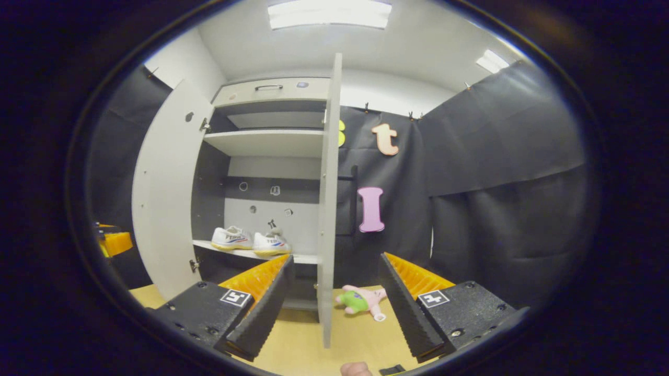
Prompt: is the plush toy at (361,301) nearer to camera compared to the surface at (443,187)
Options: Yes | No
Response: Yes

